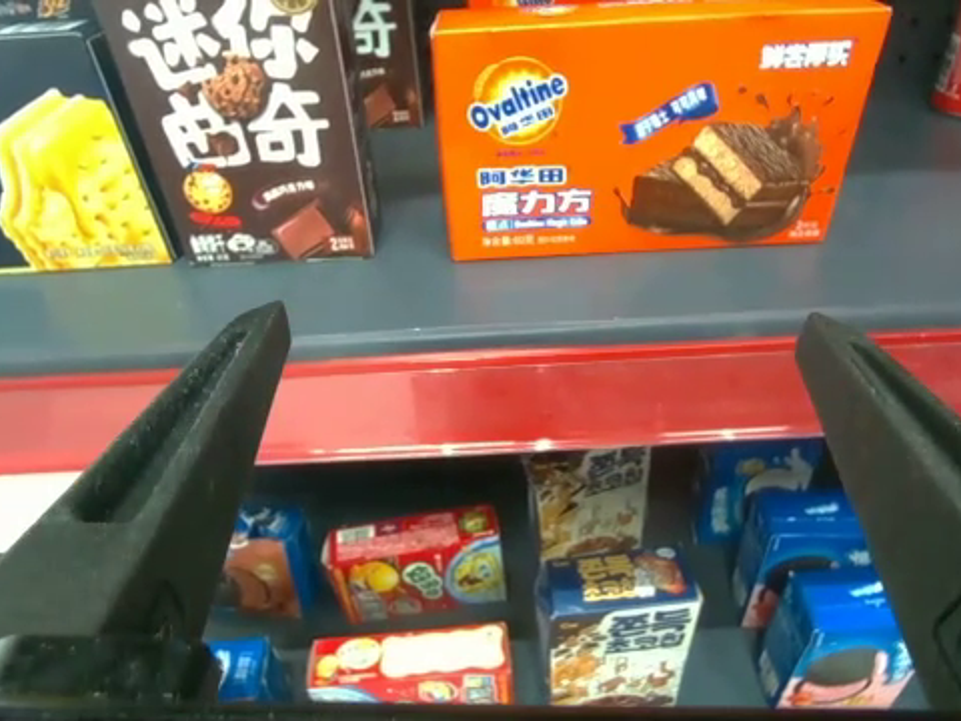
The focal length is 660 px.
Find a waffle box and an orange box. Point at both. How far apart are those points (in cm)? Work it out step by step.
Waffle box: at (235, 69), depth ≈ 24.2 cm
Orange box: at (647, 123), depth ≈ 24.6 cm
Difference across the image ≈ 15.6 cm
Depth difference = 24.6 − 24.2 = 0.4 cm
Distance = √(difference across the image² + depth difference²) = √(15.6² + 0.4²) = 15.6 cm
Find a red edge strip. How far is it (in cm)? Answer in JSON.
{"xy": [479, 401], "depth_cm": 24.9}
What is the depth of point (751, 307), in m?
0.253
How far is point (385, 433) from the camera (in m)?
0.255
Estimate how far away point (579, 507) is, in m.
0.584
